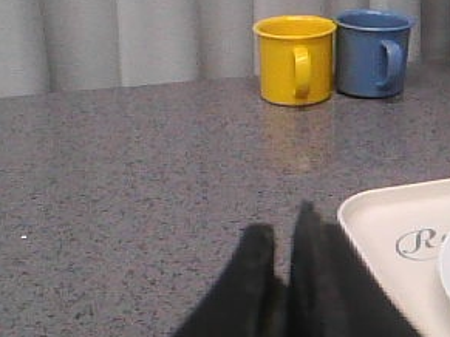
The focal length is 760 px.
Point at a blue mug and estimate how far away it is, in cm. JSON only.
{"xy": [373, 37], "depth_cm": 68.5}
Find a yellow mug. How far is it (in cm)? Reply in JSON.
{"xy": [293, 42], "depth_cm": 66.5}
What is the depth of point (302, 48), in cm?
66.7
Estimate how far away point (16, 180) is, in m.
0.563
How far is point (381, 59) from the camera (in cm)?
69.1
